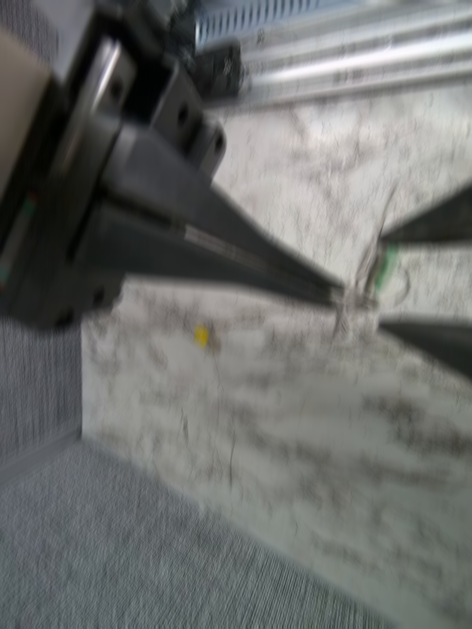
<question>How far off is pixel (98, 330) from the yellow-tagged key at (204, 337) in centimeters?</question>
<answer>approx. 26.3 centimeters</answer>
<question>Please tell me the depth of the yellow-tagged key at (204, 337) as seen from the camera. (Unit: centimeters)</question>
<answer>approx. 46.3 centimeters</answer>
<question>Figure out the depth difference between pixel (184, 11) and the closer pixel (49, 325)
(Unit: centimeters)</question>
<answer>approx. 26.3 centimeters</answer>
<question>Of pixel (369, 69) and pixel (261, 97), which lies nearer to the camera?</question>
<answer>pixel (369, 69)</answer>
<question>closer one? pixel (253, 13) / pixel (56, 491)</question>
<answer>pixel (253, 13)</answer>
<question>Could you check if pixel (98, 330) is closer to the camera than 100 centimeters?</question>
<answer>yep</answer>
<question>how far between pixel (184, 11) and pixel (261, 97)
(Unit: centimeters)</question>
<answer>approx. 19.5 centimeters</answer>
